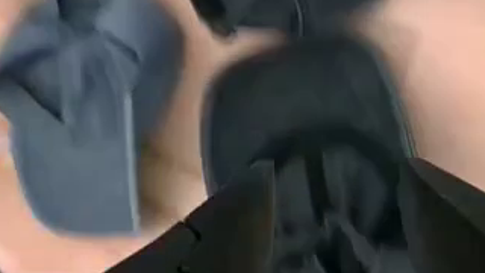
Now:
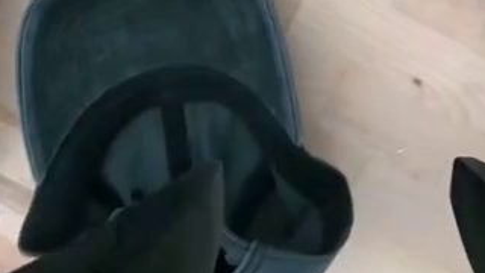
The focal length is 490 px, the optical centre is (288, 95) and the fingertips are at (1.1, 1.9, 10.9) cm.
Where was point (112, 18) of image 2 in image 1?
[267, 89]
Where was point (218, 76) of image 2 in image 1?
[347, 126]
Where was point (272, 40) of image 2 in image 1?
[389, 94]
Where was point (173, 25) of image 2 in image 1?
[311, 90]
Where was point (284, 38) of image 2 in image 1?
[400, 92]
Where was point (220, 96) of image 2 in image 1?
[350, 142]
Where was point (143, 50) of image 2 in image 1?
[289, 111]
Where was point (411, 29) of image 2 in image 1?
out of view
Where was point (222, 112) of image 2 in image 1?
[352, 155]
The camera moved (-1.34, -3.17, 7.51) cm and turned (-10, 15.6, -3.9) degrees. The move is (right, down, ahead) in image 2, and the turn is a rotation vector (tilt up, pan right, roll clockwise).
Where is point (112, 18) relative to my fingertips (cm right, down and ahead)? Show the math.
In image 1: (267, 89)
Lens distortion: small
With the camera's turn undone = (267, 89) rotated by (10, -15.6, 3.9) degrees = (130, -7)
Disparity in y = -7 - 18 = -25 px
Pixels from centre = -7 - 95 = -102 px
Depth = (focal length * move down - pixels from centre * move ahead) / disparity = (490 * (-3.17) - (-102) * 7.51) / (-25) = (-1553.3 - (-766.02)) / (-25) = -787.28 / (-25) = 31.5 cm
Right of the camera = (x - centre x) * depth / focal length = (112 - 288) * 31.5 / 490 = -11.3 cm
Down from the camera = (y - centre y) * depth / focal length = (18 - 95) * 31.5 / 490 = -5.0 cm
From the fingertips = (right, down, depth) - fingertips = (-11.3, -5.0, 31.5) - (1.1, 1.9, 10.9) = (-12.4, -6.9, 20.6) cm
Between the fingers? no
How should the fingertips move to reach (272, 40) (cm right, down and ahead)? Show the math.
In image 1: (389, 94)
Lens distortion: small
With the camera's turn undone = (389, 94) rotated by (10, -15.6, 3.9) degrees = (257, 10)
Disparity in y = 10 - 40 = -30 px
Pixels from centre = 10 - 95 = -85 px
Depth = (focal length * move down - pixels from centre * move ahead) / disparity = (490 * (-3.17) - (-85) * 7.51) / (-30) = (-1553.3 - (-638.35)) / (-30) = -914.95 / (-30) = 30.5 cm
Right of the camera = (x - centre x) * depth / focal length = (272 - 288) * 30.5 / 490 = -1.0 cm
Down from the camera = (y - centre y) * depth / focal length = (40 - 95) * 30.5 / 490 = -3.4 cm
From the fingertips = (right, down, depth) - fingertips = (-1.0, -3.4, 30.5) - (1.1, 1.9, 10.9) = (-2.1, -5.3, 19.6) cm
Between the fingers? no
